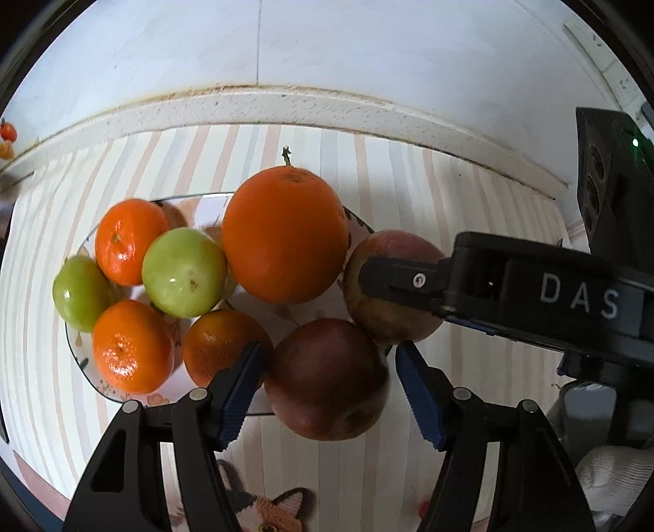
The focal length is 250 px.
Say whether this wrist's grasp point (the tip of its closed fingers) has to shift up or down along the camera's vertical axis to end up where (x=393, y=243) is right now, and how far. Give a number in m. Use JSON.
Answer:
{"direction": "up", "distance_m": 0.052}

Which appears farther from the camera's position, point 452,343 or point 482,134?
point 482,134

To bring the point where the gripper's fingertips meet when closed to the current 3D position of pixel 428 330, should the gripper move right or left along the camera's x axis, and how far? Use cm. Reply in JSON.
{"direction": "right", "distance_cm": 5.2}

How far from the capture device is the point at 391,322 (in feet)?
0.380

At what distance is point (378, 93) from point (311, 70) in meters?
0.076

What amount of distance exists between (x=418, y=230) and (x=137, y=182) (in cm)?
29.4

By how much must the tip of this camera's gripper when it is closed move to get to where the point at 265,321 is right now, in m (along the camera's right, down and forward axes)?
(-0.046, -0.004, 0.047)

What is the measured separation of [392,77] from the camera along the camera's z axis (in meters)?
0.188

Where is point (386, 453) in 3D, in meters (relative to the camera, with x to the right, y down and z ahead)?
(0.049, 0.149, 0.172)

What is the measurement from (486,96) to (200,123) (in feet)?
1.076

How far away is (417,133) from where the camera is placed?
0.824 ft

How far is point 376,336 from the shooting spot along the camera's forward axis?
0.123 metres

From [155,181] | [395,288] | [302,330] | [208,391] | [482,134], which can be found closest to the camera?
[208,391]

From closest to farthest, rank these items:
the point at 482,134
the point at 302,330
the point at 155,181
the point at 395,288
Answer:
the point at 395,288 < the point at 302,330 < the point at 155,181 < the point at 482,134

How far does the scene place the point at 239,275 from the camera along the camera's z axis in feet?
0.433

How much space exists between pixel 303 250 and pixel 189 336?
81 mm

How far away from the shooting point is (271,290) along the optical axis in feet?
0.430

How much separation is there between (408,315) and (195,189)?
210 millimetres

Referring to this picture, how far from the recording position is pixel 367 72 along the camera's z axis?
18.4 centimetres

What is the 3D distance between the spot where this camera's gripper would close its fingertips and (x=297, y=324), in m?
0.055

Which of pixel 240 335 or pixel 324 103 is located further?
pixel 324 103

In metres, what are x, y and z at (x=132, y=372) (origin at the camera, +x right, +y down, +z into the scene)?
(-0.118, 0.057, 0.109)

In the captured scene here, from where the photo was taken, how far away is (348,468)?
0.536 ft

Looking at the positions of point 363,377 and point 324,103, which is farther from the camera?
point 324,103

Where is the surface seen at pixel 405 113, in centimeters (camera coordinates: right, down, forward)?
(8.5, -18.1, 22.4)

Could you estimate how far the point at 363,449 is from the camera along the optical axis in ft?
0.558

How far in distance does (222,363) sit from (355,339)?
0.069 m
